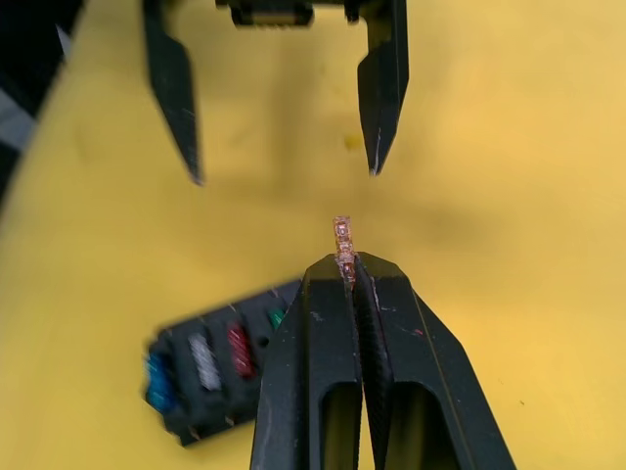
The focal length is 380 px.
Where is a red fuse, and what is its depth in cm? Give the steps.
Location: (242, 357)
Opposite edges: (233, 324), (246, 378)
Apparent size = √((246 − 233)² + (378 − 324)²) = 56 px
True size ≈ 2.0 cm
Depth = focal length × true size / apparent size = 380 × 2.0 / 56 = 13.6 cm
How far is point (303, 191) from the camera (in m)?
0.197
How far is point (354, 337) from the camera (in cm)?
6.5
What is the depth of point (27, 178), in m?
0.204
